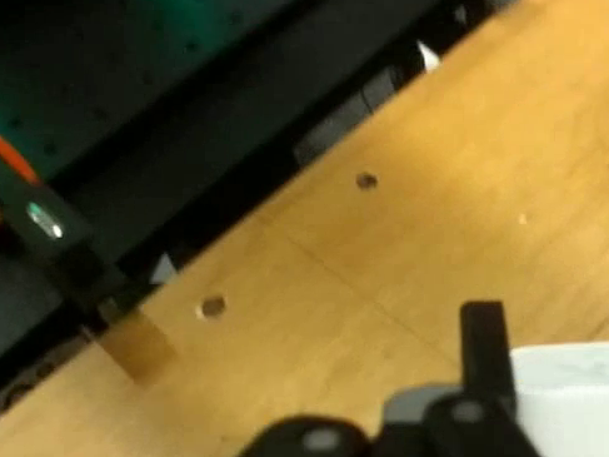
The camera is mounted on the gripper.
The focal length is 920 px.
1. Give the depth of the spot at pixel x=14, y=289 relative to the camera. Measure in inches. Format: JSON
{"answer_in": 15.4}
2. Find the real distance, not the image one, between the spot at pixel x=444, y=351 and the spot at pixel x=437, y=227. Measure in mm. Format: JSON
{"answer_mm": 59}
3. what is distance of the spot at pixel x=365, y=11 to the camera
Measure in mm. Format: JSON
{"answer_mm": 458}
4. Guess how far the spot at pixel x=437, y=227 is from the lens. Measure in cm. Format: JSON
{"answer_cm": 36.8}
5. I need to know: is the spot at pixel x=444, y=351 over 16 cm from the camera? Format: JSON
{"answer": true}
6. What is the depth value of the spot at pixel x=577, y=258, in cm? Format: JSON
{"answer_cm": 34.2}
